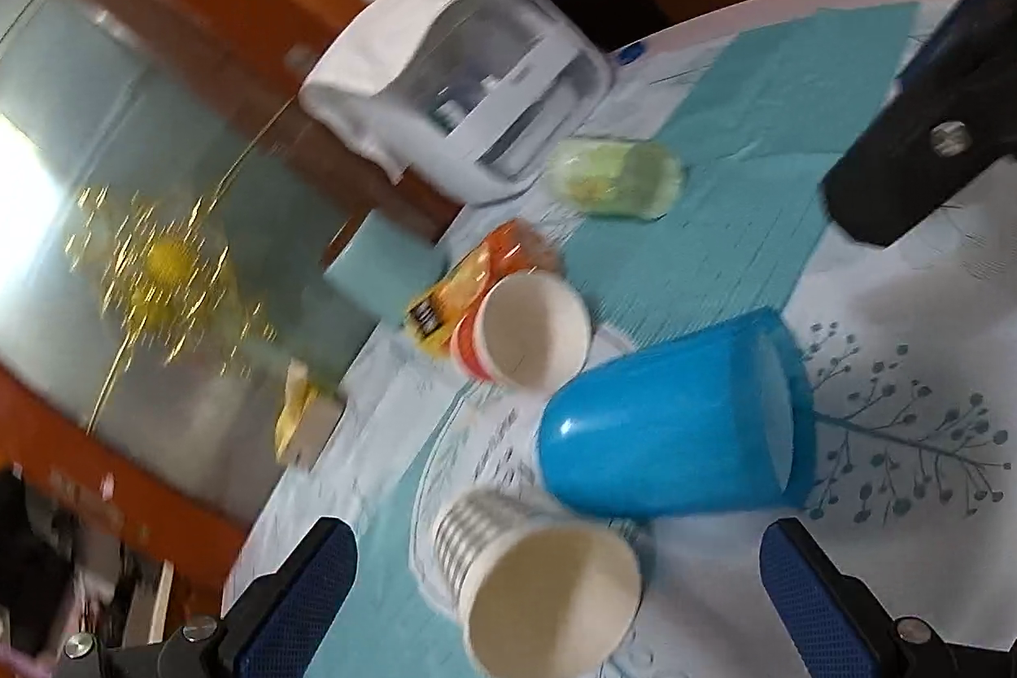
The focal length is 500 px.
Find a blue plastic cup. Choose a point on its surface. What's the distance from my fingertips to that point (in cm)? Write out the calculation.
Where the fingertips would meet: pixel (552, 514), depth ≈ 13.1 cm
Blue plastic cup: pixel (703, 421), depth ≈ 15.0 cm
Forward = object depth − fingertip depth = 15.0 − 13.1 = 1.9 cm
Right of the fingertips ≈ 4.7 cm
Down from the fingertips ≈ -2.3 cm
Total distance = √(forward² + right² + down²) = √(1.9² + 4.7² + (-2.3)²) = 5.6 cm
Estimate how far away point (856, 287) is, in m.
0.193
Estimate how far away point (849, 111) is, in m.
0.249
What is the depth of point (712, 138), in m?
0.344
